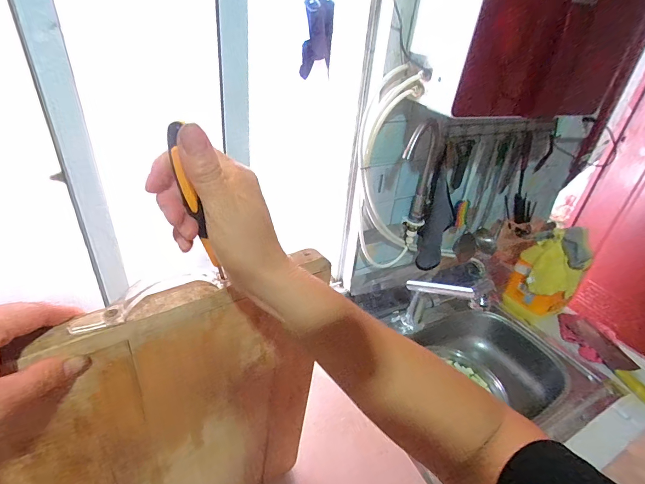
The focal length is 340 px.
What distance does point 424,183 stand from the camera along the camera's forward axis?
905 mm

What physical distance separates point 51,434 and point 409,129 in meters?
0.80

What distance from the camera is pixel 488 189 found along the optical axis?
108.7 cm

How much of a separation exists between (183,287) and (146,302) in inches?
1.21

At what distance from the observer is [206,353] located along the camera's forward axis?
0.33 meters

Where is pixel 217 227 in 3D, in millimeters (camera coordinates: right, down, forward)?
(-67, -9, 219)

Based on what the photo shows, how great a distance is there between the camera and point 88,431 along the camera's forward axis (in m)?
0.29

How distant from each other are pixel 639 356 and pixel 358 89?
1111 mm

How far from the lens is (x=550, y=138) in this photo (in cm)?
109.3

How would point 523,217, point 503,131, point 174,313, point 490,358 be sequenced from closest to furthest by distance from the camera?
point 174,313 < point 503,131 < point 490,358 < point 523,217

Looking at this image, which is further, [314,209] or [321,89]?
[314,209]

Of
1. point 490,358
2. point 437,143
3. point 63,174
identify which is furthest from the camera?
point 490,358

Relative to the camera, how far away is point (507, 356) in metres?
1.05

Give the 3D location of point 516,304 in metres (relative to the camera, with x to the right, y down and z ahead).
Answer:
(0.641, 0.206, 1.130)

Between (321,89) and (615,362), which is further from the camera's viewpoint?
(615,362)

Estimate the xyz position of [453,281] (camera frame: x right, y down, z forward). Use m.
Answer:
(0.472, 0.143, 1.233)

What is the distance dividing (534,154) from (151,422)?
1.21m

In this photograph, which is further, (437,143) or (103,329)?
(437,143)

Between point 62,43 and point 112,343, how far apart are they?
0.43 meters

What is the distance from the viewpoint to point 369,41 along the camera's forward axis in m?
0.73

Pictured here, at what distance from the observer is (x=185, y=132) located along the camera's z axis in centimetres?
20.5

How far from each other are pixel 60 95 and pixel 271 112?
51.6cm

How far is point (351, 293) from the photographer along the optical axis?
1004 mm
